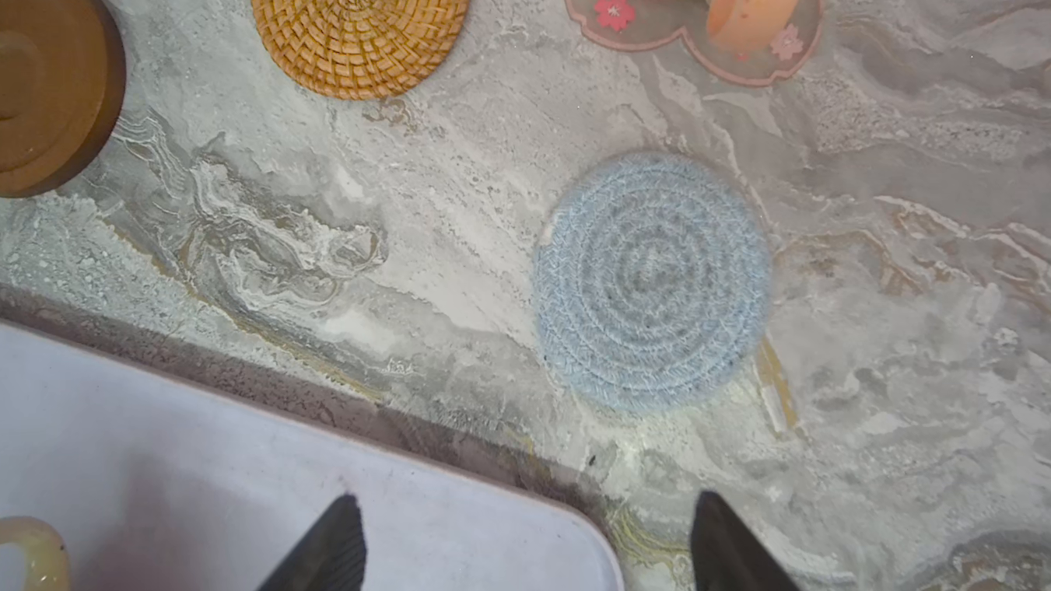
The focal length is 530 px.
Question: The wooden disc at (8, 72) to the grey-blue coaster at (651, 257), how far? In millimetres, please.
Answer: 322mm

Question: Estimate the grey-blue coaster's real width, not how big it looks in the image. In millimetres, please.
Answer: 103mm

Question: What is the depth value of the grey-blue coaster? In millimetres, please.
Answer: 236mm

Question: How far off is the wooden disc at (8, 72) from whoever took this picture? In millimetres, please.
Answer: 256mm

